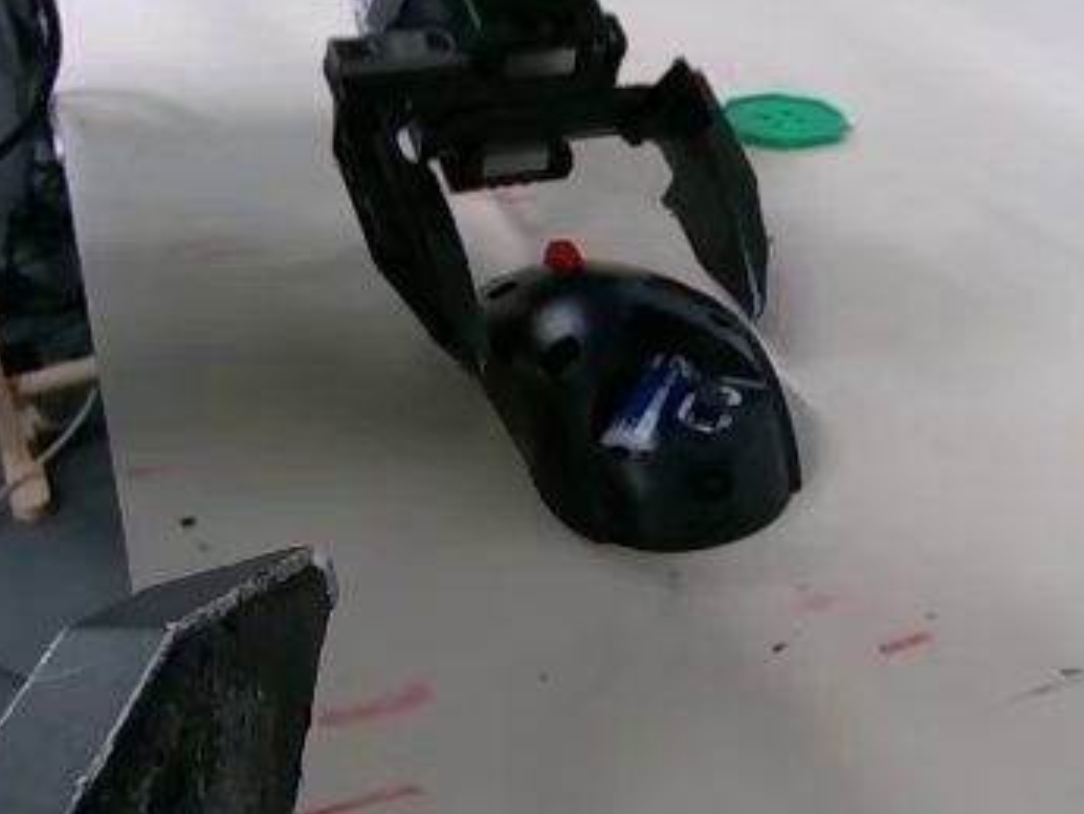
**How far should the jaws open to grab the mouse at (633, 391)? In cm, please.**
6.0 cm

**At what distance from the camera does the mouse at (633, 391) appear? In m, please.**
0.270 m

